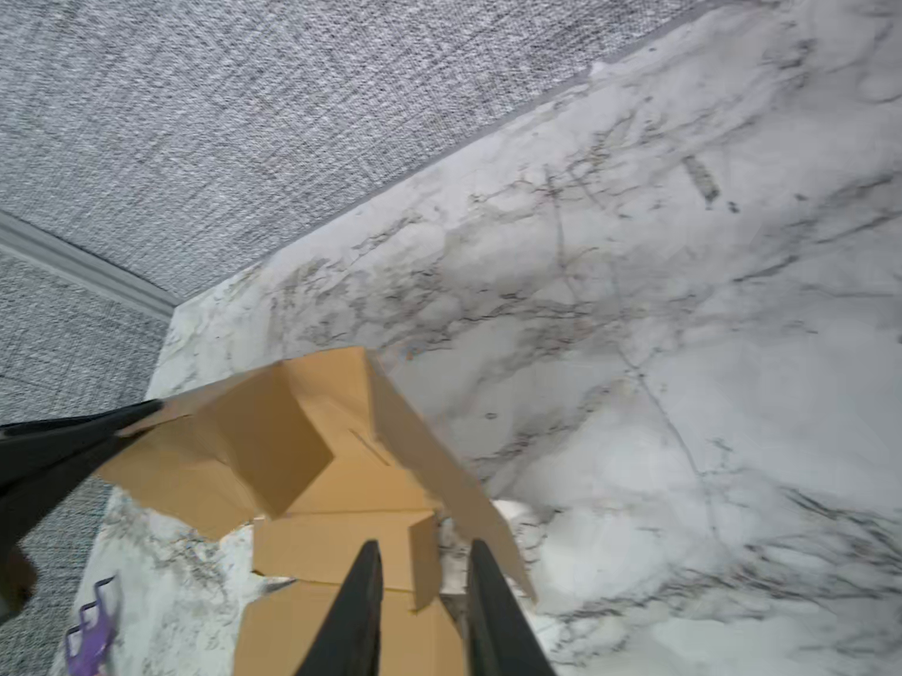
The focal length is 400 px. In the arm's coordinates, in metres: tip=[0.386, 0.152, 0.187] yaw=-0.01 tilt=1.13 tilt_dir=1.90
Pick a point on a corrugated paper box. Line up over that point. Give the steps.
Corrugated paper box: at (298, 444)
Going straight down, the gripper lands at: (603, 579)
Gap right in the picture ≈ -0.085 m
Gap up in the picture ≈ 0.049 m
Picture right, in the arm's axes = (cos(yaw), sin(yaw)) = (cos(-0.01), sin(-0.01)) = (1.000, -0.010)
Picture up, in the arm's axes = (-sin(yaw), cos(yaw)) = (0.010, 1.000)
Move = gap right × picture right + gap up × picture up = -0.085 × (1.000, -0.010) + 0.049 × (0.010, 1.000) = (-0.085, 0.050) m
New position = tip + move = (0.386, 0.152) + (-0.085, 0.050) = (0.301, 0.202) m
Distance to move = √((-0.085)² + 0.050²) = 0.099 m
Lined up before the move (within 0.02 m)? 0.099 ≥ 0.02, so no
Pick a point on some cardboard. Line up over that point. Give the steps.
Cardboard: at (420, 642)
Going straight down, the gripper lands at: (603, 579)
Gap right in the picture ≈ -0.118 m
Gap up in the picture ≈ -0.029 m
Picture right, in the arm's axes = (cos(yaw), sin(yaw)) = (cos(-0.01), sin(-0.01)) = (1.000, -0.010)
Picture up, in the arm's axes = (-sin(yaw), cos(yaw)) = (0.010, 1.000)
Move = gap right × picture right + gap up × picture up = -0.118 × (1.000, -0.010) + (-0.029) × (0.010, 1.000) = (-0.118, -0.028) m
New position = tip + move = (0.386, 0.152) + (-0.118, -0.028) = (0.268, 0.124) m
Distance to move = √((-0.118)² + (-0.028)²) = 0.121 m
Lined up before the move (within 0.02 m)? 0.121 ≥ 0.02, so no
